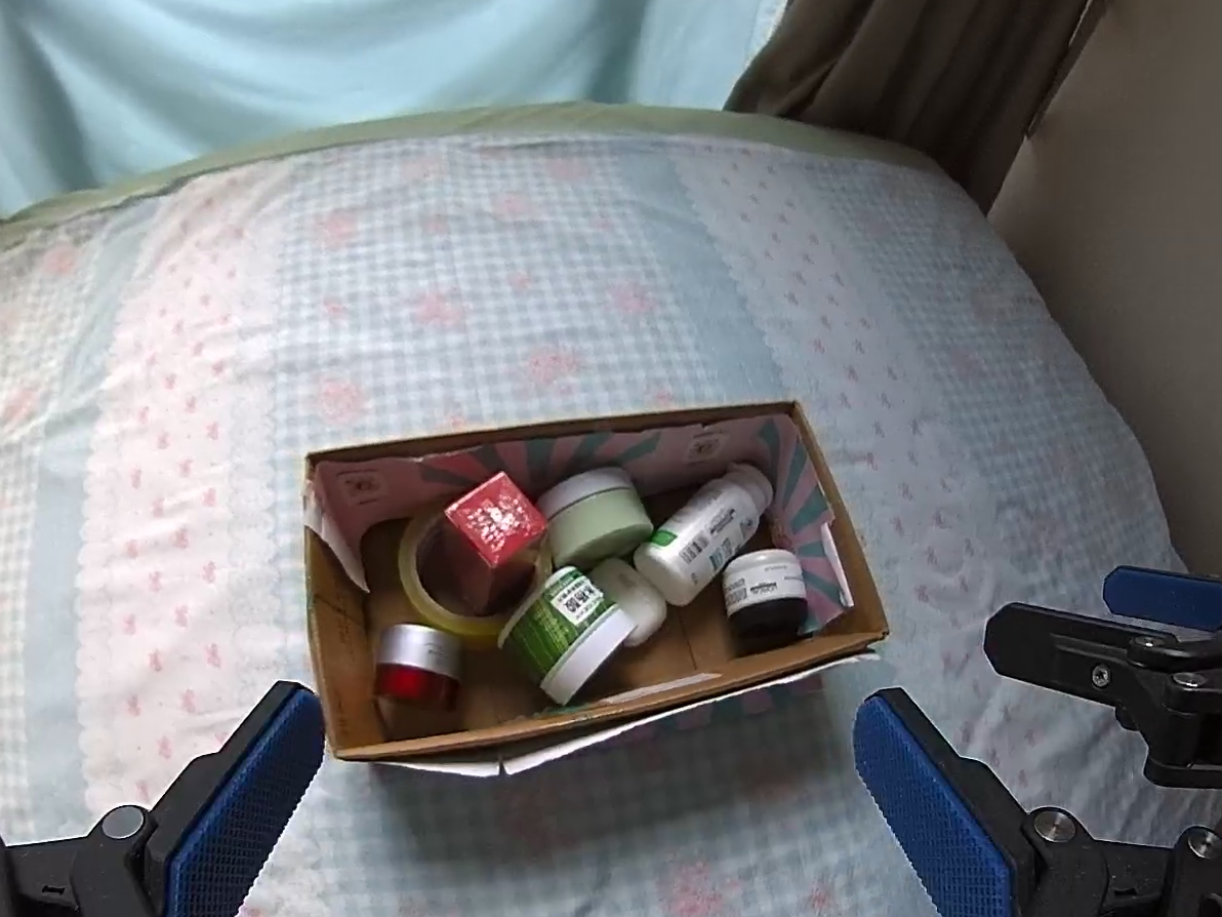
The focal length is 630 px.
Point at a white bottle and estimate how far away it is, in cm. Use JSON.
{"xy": [725, 510], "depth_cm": 41.5}
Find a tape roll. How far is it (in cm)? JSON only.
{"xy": [480, 630], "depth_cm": 36.8}
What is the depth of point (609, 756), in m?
0.383
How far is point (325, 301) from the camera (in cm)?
50.1
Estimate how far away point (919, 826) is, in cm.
8.8
